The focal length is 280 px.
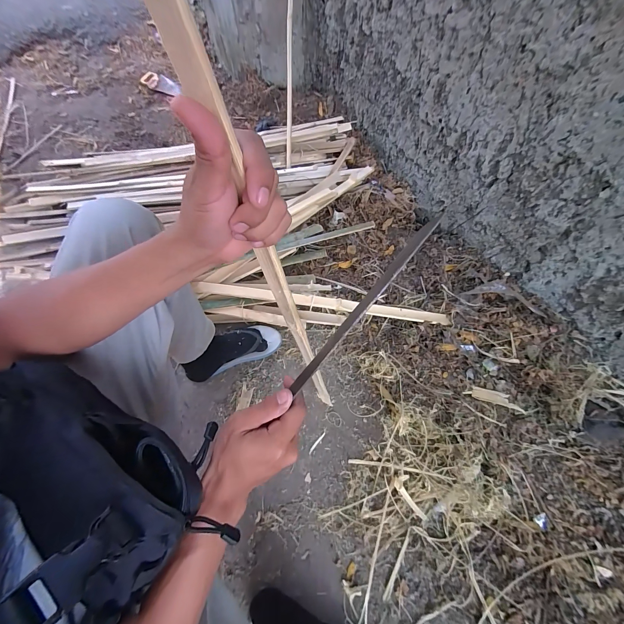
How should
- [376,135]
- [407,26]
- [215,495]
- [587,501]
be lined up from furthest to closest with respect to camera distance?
[376,135] > [407,26] > [587,501] > [215,495]

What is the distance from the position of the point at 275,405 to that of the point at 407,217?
2.963ft

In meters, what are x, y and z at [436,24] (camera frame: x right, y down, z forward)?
(0.314, -0.723, 0.703)

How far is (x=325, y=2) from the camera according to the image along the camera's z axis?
98.5 cm

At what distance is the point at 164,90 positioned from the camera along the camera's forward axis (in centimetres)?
138.0

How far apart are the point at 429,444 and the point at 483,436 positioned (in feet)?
0.397

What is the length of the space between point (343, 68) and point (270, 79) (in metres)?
0.420

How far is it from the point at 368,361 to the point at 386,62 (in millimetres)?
945

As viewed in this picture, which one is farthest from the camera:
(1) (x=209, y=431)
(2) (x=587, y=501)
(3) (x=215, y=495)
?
(2) (x=587, y=501)

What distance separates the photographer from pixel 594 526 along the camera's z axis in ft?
1.861

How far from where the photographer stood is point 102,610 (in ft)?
0.829

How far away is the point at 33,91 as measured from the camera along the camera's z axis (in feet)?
4.668

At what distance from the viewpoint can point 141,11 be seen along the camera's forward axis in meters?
1.688

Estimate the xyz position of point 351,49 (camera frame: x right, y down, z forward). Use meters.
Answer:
(0.140, -0.929, 0.992)

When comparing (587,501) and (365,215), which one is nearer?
(587,501)

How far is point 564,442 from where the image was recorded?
627 millimetres

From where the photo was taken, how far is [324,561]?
58.4 centimetres

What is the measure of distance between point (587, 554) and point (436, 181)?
0.980 metres

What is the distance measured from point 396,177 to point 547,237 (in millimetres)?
540

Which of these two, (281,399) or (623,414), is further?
(623,414)

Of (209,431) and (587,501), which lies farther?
(587,501)

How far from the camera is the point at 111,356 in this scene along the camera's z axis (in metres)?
0.357

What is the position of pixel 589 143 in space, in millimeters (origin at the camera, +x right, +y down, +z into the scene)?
(544, -331, 549)
